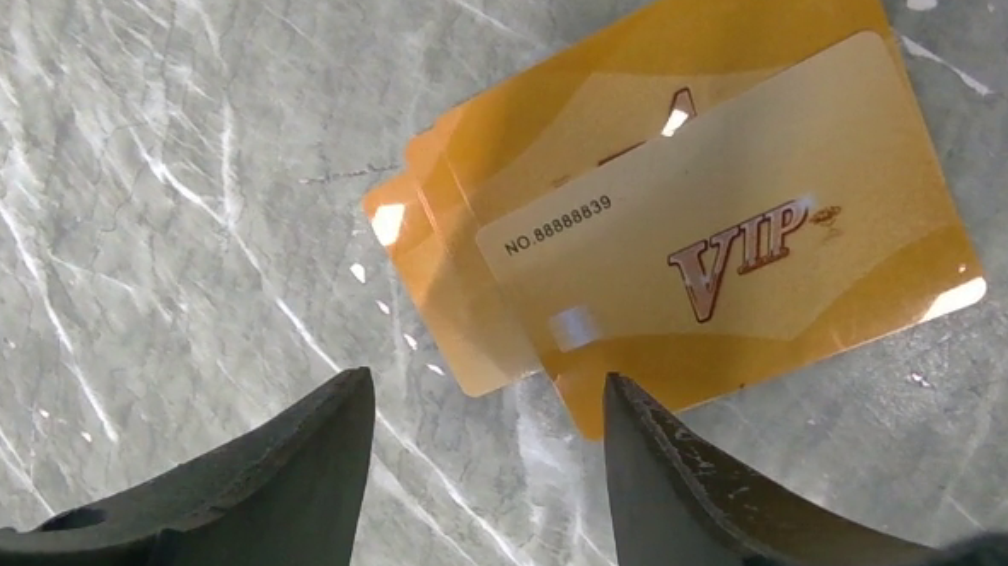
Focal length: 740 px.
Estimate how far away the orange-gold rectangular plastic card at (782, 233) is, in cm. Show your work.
Actual span ≈ 8.6 cm
Opposite edges: (537, 354), (935, 158)
Span in pixels = √((935 − 537)² + (354 − 158)²) = 444 px
Depth = focal length × actual span ÷ span in pixels = 740 × 8.6 ÷ 444 = 14.3 cm
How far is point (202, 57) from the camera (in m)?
0.170
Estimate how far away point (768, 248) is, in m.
0.142
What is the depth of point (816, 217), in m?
0.139
